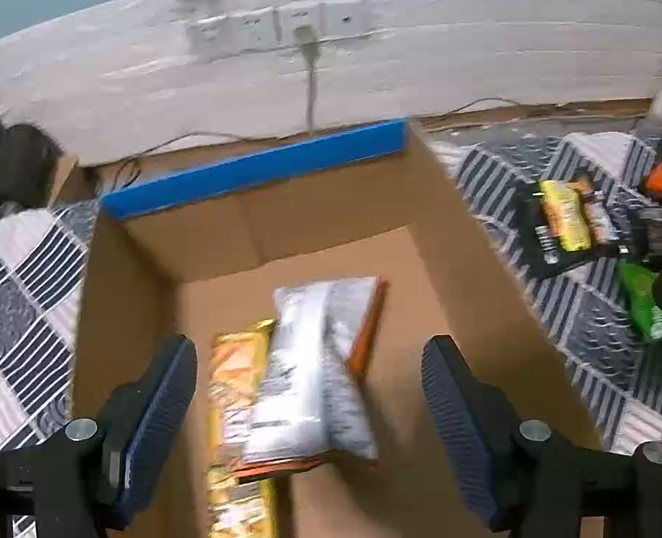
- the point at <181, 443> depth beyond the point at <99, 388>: 7 cm
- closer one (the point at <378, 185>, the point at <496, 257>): The point at <496, 257>
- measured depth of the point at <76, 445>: 7 cm
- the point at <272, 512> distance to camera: 23 cm
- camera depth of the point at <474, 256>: 24 cm
